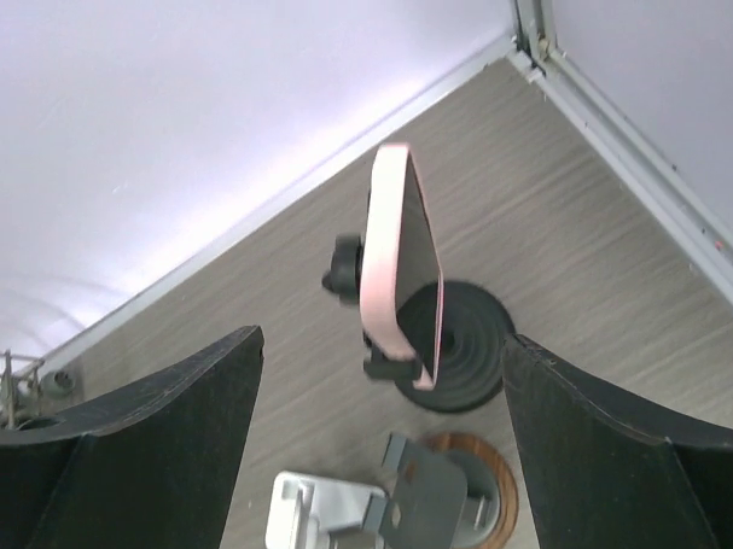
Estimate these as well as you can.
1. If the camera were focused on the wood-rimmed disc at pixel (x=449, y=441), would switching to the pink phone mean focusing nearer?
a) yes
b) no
a) yes
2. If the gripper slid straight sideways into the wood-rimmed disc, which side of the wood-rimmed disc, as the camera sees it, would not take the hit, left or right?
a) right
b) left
a) right
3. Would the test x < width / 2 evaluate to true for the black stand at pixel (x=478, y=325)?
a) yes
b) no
b) no
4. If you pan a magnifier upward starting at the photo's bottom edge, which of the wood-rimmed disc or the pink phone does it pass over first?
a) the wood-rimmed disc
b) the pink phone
a) the wood-rimmed disc
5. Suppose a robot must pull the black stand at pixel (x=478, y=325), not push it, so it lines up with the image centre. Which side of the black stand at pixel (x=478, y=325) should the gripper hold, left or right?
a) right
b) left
b) left
